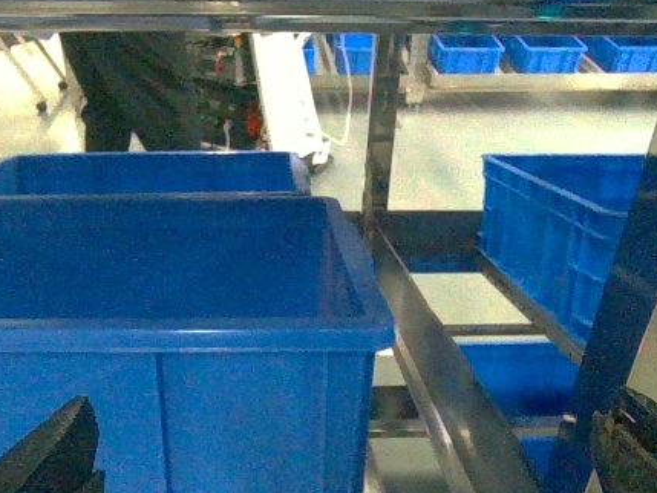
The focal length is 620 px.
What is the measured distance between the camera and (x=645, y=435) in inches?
3.55

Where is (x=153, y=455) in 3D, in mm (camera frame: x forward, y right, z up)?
(373, -107, -129)

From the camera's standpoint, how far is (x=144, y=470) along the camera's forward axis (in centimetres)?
37.6

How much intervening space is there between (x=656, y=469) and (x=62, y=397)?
343 millimetres

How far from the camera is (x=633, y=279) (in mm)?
266

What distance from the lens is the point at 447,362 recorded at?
2.026 ft

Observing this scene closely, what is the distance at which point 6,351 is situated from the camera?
13.02 inches

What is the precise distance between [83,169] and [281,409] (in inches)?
27.89

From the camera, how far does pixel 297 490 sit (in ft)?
1.275

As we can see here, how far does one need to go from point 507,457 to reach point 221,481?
0.741 ft

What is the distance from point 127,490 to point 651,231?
0.328m

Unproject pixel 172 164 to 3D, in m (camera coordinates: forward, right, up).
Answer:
(0.930, -0.236, 0.123)

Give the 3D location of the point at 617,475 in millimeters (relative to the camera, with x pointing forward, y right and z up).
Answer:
(97, 45, -36)

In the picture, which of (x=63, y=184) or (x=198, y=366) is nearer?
(x=198, y=366)

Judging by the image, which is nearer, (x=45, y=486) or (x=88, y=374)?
(x=45, y=486)

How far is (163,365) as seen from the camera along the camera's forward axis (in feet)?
1.153

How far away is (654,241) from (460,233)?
0.817 meters

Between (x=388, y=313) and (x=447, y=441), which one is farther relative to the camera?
(x=447, y=441)

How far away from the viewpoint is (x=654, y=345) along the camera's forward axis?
265 mm

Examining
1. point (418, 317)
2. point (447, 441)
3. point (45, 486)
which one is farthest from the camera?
point (418, 317)

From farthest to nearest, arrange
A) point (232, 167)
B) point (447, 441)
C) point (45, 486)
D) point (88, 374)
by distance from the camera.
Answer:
point (232, 167) > point (447, 441) > point (88, 374) > point (45, 486)

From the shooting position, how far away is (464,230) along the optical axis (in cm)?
106.6

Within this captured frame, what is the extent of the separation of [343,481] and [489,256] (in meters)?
0.685
